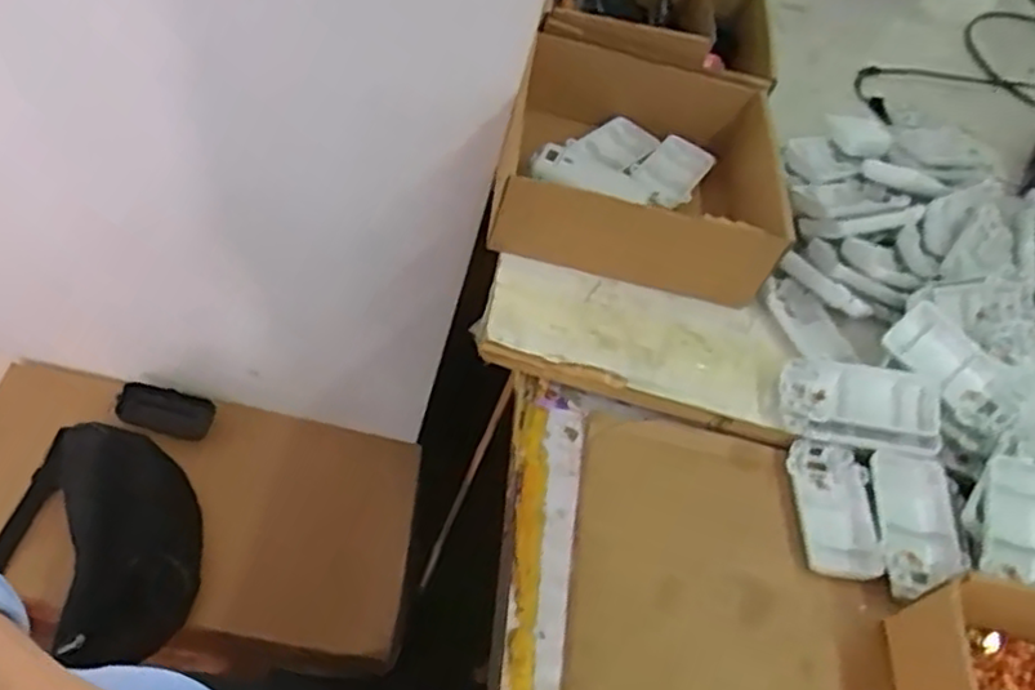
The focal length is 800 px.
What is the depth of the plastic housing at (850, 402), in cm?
53.8
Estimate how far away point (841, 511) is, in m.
0.506
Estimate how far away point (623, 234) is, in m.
0.590
